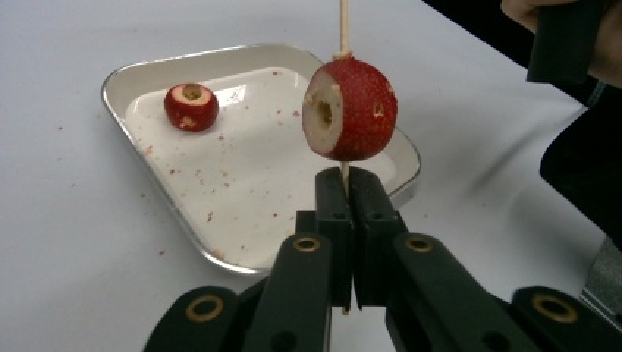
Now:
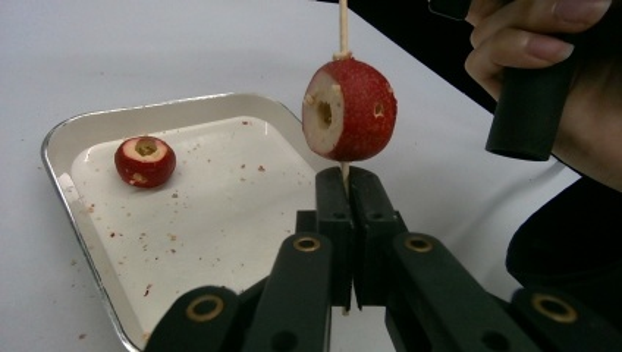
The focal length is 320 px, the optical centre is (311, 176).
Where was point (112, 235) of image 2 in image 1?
[171, 172]
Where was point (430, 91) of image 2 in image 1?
[452, 40]
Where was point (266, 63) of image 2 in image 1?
[288, 16]
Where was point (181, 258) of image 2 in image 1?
[234, 191]
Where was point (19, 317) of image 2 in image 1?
[109, 236]
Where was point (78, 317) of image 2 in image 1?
[155, 238]
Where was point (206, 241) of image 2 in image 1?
[254, 177]
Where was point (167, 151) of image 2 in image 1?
[211, 96]
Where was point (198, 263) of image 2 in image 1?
[250, 195]
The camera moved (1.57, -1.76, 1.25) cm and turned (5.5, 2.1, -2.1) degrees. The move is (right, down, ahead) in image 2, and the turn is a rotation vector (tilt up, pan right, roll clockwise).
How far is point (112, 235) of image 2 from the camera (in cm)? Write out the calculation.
In image 1: (171, 172)
Lens distortion: small
Corrected for the turn = (171, 172) rotated by (-5.5, -2.1, 2.1) degrees = (156, 198)
Parallax in x = 156 - 112 = 44 px
Pixels from centre = 156 - 311 = -155 px
Depth = (focal length × move right - pixels from centre × move ahead) / parallax = (320 × 1.57 - (-155) × 1.25) / 44 = (502.4 - (-193.75)) / 44 = 696.15 / 44 = 15.8 cm
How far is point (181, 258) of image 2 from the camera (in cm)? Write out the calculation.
In image 1: (234, 191)
Lens distortion: small
Corrected for the turn = (234, 191) rotated by (-5.5, -2.1, 2.1) degrees = (220, 219)
Parallax in x = 220 - 181 = 39 px
Pixels from centre = 220 - 311 = -91 px
Depth = (focal length × move right - pixels from centre × move ahead) / parallax = (320 × 1.57 - (-91) × 1.25) / 39 = (502.4 - (-113.75)) / 39 = 616.15 / 39 = 15.8 cm
